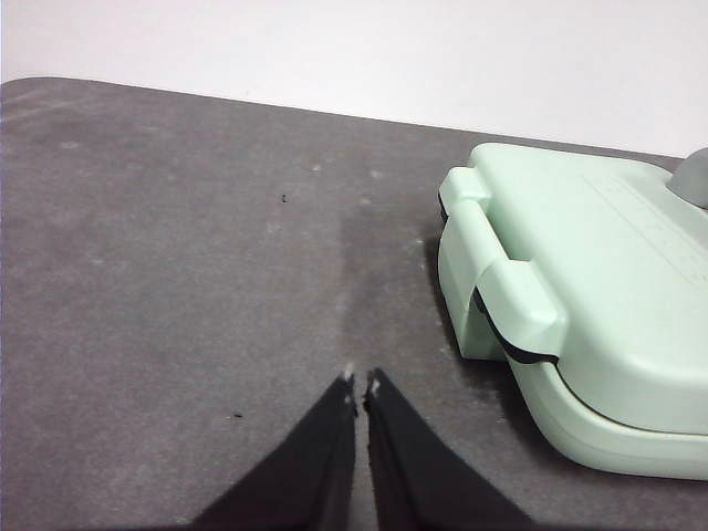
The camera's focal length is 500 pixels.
The camera sees pixel x=139, y=358 at a depth of 27.2 centimetres.
The segment joining pixel x=176, y=53 and pixel x=136, y=303 has a length of 45.2 centimetres.
The distance between the lens and pixel x=136, y=303 is 30.8 centimetres.
